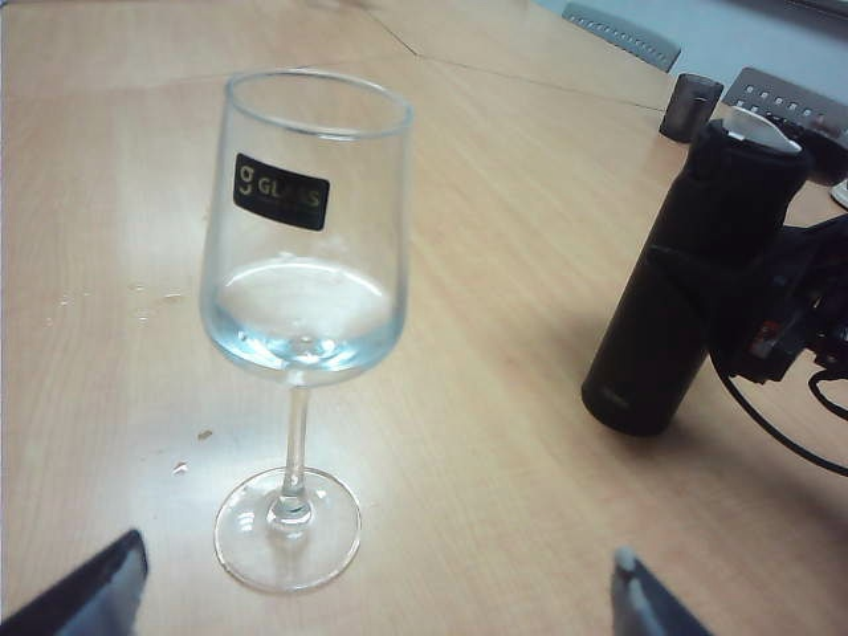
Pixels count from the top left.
Check whether the black thermos cup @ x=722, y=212 sits less than 48 centimeters away from the jaw tips. True or false? Answer: true
